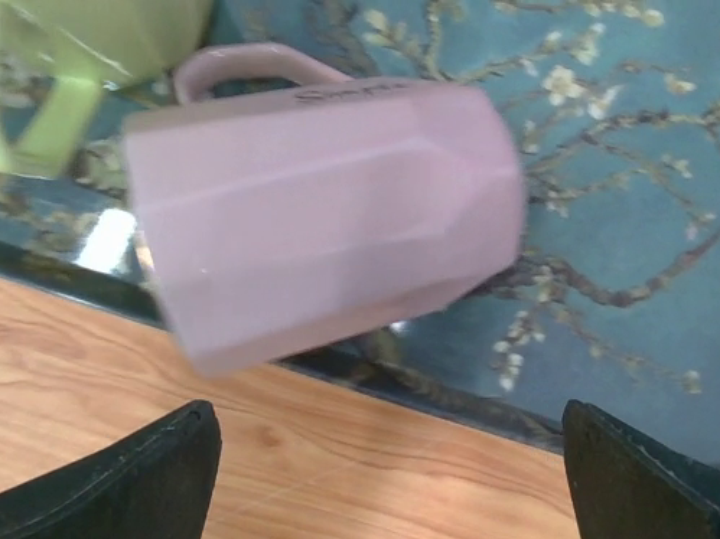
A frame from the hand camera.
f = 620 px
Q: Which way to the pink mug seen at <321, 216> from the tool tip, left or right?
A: left
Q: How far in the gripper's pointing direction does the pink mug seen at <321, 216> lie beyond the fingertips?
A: 52 millimetres
